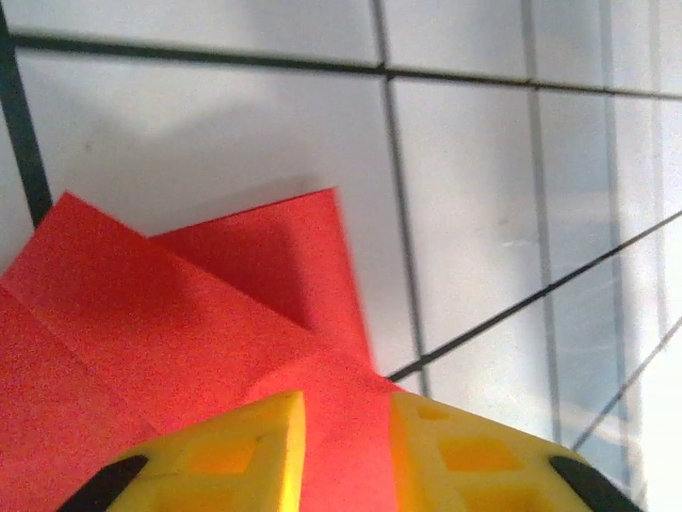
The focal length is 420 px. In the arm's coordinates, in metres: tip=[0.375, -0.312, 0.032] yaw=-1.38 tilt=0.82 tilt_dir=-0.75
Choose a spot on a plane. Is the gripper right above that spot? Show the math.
Plane: pixel (161, 321)
Going straight down, the gripper lands at: (284, 385)
Offset right in the image ~ -0.032 m
Offset up in the image ~ 0.020 m
Image right, in the arm's axes = (cos(yaw), sin(yaw)) = (cos(-1.38), sin(-1.38)) = (0.190, -0.982)
Image up, in the arm's axes = (-sin(yaw), cos(yaw)) = (0.982, 0.190)
Move = offset right * image right + offset up * image up = -0.032 * (0.190, -0.982) + 0.020 * (0.982, 0.190) = (0.014, 0.035) m
Goal = tip + move = (0.375, -0.312) + (0.014, 0.035) = (0.389, -0.277) m
Distance to move = sqrt(0.014**2 + 0.035**2) = 0.038 m
Lined up (within 0.02 m)? 0.038 >= 0.02, so no
